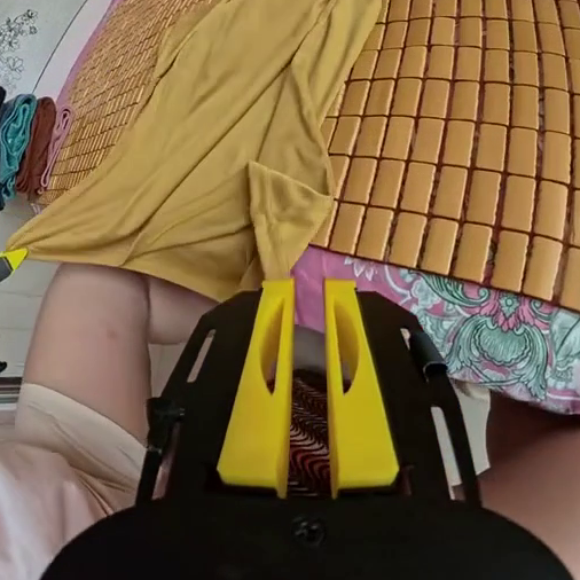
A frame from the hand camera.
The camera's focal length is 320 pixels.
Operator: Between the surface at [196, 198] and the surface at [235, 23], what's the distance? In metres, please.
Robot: The distance is about 0.290m.
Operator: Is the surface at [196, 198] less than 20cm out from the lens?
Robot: No.
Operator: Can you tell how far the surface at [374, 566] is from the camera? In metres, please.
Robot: Its depth is about 0.039m.
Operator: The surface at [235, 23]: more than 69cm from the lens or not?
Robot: No.
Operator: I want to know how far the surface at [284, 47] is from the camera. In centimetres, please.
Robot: Close to 31.0cm.
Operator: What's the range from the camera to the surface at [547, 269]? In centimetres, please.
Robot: I'd estimate 16.4cm.
